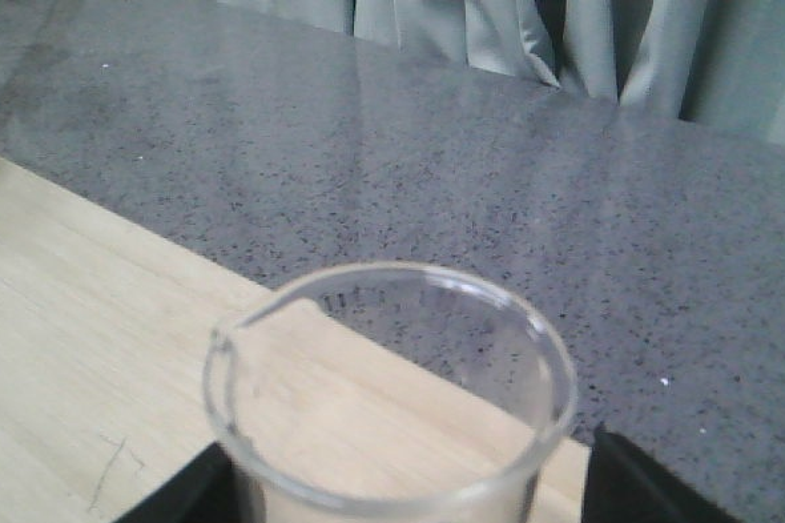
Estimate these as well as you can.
Report the horizontal and vertical correction that brings the gripper in line with the wooden board at (107, 309).
The offset is 3.7 inches to the left and 0.0 inches up.
What forward advance puts the fingertips level with the wooden board at (107, 309)?
About 3.4 inches, forward only.
